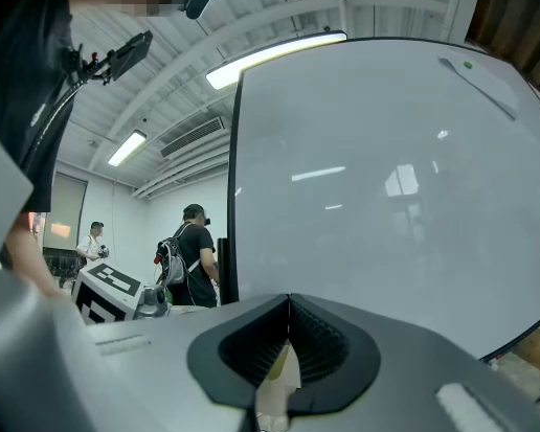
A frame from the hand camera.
How far off is point (403, 279) from whoever took this picture? Measure in cm. Leave out the unit.
Answer:
19
How far off is point (267, 153) from whoever took this picture? Measure in cm. Leave out the unit.
Answer:
33
How far off is point (399, 223) from whoever took this picture? Measure in cm. Leave out the unit.
Answer:
21
